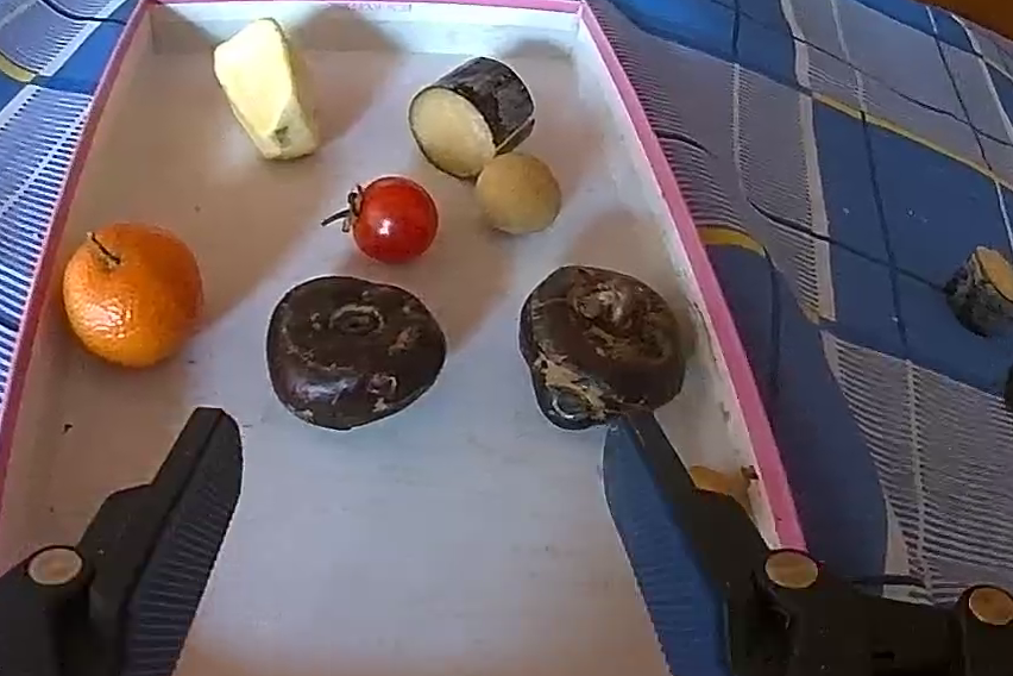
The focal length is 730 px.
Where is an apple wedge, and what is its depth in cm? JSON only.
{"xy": [268, 89], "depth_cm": 23.6}
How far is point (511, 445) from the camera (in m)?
0.19
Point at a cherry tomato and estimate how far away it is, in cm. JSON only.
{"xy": [395, 219], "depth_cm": 21.4}
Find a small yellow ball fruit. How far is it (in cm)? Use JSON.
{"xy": [518, 193], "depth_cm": 22.7}
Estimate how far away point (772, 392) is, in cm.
19.2
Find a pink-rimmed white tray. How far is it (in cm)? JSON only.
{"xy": [686, 232], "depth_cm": 21.2}
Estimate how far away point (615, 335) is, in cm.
18.6
